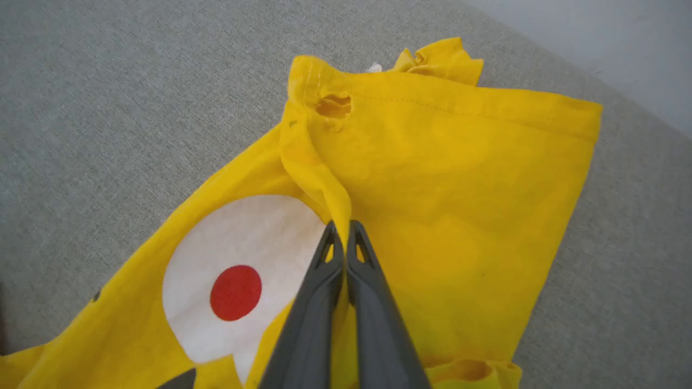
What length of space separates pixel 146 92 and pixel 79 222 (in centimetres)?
8.4

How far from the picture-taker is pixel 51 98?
16.2 cm

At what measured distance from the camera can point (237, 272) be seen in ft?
0.380

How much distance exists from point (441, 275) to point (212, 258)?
0.102 metres

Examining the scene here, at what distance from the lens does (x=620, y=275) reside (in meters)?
0.138

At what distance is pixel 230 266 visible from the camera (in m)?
0.116

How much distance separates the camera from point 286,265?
0.119m

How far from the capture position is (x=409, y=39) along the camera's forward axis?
7.56 inches

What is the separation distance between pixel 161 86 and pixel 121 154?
4.9 cm

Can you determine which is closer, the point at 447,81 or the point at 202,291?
the point at 202,291

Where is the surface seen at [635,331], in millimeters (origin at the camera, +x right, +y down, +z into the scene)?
(151, 72, 129)

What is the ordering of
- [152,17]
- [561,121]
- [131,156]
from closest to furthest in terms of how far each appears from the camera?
[561,121] < [131,156] < [152,17]

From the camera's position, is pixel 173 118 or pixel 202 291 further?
pixel 173 118

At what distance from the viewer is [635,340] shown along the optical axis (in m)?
0.127

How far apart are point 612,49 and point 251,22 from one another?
357 mm

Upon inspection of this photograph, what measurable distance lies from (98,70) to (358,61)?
17.1 cm

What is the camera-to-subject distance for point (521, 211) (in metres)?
0.125

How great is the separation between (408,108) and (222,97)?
0.367 feet

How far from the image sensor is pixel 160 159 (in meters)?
0.148

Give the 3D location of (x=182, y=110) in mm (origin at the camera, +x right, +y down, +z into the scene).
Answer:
(-97, -49, 158)

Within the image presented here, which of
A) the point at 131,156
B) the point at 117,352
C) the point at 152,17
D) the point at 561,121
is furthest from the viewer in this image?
the point at 152,17

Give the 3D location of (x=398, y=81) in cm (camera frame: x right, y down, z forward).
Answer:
(2.7, -5.6, 13.5)

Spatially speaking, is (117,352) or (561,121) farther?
(561,121)
